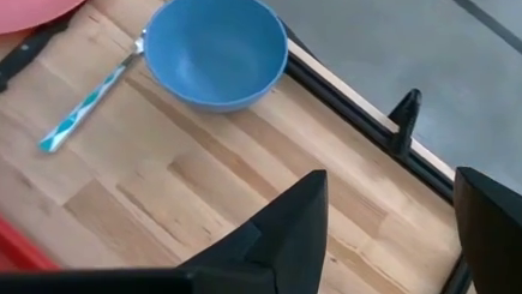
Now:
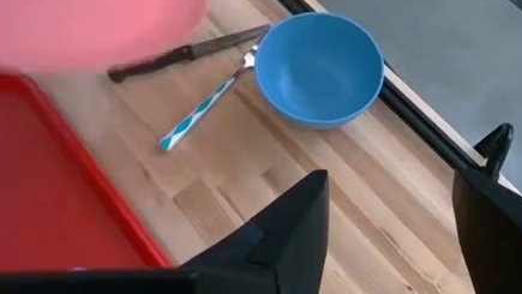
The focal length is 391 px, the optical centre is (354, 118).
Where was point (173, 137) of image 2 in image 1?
[56, 137]
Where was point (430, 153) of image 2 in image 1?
[343, 125]
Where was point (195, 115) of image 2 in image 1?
[80, 111]
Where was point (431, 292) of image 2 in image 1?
[355, 259]
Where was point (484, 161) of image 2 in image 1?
[396, 127]
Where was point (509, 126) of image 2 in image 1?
[417, 91]
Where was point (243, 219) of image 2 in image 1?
[149, 215]
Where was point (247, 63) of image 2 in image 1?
[139, 48]
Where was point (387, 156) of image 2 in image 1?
[300, 133]
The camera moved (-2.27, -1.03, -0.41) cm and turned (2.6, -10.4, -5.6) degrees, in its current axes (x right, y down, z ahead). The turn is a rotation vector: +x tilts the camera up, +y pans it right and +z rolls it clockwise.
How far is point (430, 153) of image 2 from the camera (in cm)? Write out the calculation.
Match in image 1: (343, 125)
Lens distortion: small
Without the rotation = (343, 125) rotated by (-2.6, 10.4, 5.6) degrees = (413, 145)
Disparity in x = 413 − 430 = -17 px
Pixels from centre = 413 − 354 = 59 px
Depth = (focal length × move right − pixels from centre × move ahead) ÷ disparity = (391 × (-2.27) − 59 × (-0.41)) ÷ (-17) = (-887.57 − (-24.19)) ÷ (-17) = -863.38 ÷ (-17) = 50.8 cm
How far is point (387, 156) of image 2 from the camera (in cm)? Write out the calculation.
Match in image 1: (300, 133)
Lens distortion: small
Without the rotation = (300, 133) rotated by (-2.6, 10.4, 5.6) degrees = (369, 149)
Disparity in x = 369 − 387 = -18 px
Pixels from centre = 369 − 354 = 15 px
Depth = (focal length × move right − pixels from centre × move ahead) ÷ disparity = (391 × (-2.27) − 15 × (-0.41)) ÷ (-18) = (-887.57 − (-6.15)) ÷ (-18) = -881.42 ÷ (-18) = 49.0 cm
